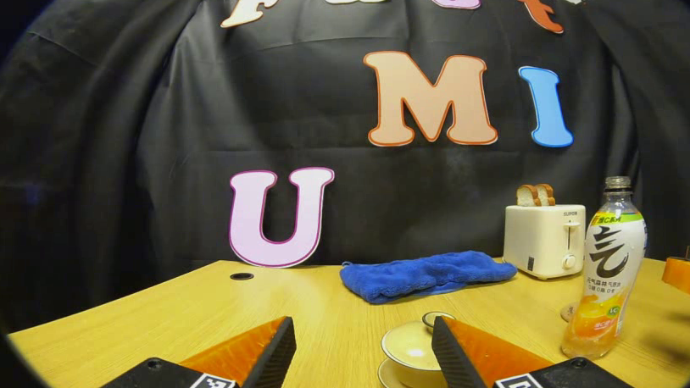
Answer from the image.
true distance the blue cloth at x=426, y=274 to the cream lidded teacup at x=409, y=351 ... 27.6 cm
estimated depth of the spot at pixel x=396, y=319 ... 30.5 cm
range to the blue cloth at x=426, y=274 ... 40.8 cm
